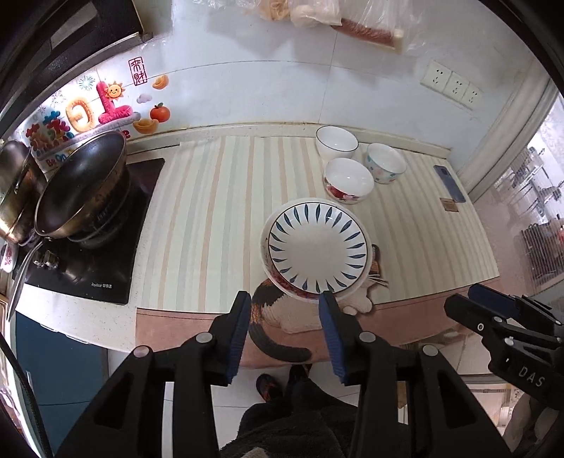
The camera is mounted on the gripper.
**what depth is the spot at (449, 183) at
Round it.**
Roughly 22 in from the viewpoint.

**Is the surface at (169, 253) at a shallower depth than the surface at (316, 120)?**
Yes.

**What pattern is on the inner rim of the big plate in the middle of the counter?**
Short blue dashes

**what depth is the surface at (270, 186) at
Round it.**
Somewhere near 19 in.

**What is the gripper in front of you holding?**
Nothing, it's empty

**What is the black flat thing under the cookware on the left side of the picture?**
A cooktop

